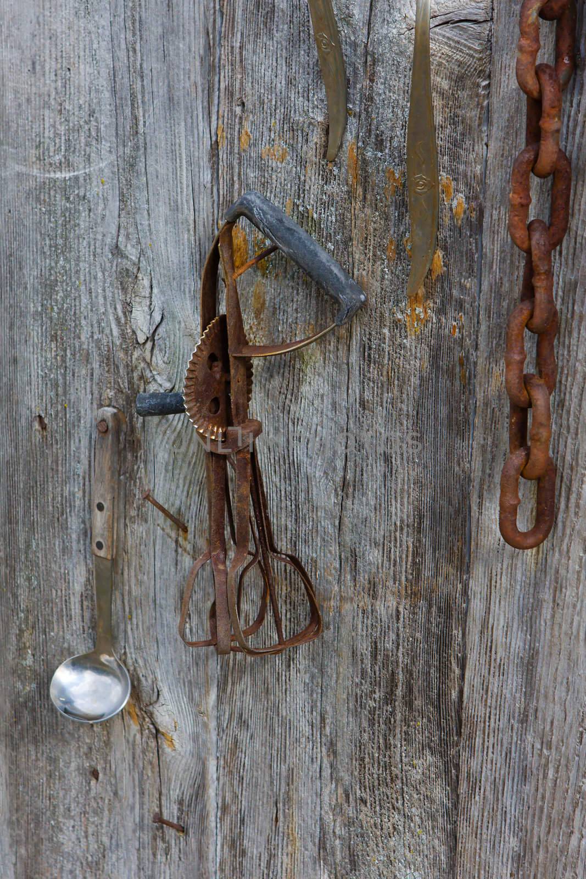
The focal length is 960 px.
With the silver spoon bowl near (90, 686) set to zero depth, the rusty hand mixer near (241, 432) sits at -11.5 centimetres.
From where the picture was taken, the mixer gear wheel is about 53.5 centimetres away.
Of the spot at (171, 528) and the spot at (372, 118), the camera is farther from the spot at (171, 528).
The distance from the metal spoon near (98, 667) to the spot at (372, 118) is 39.5 centimetres.
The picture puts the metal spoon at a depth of 64.9 centimetres.
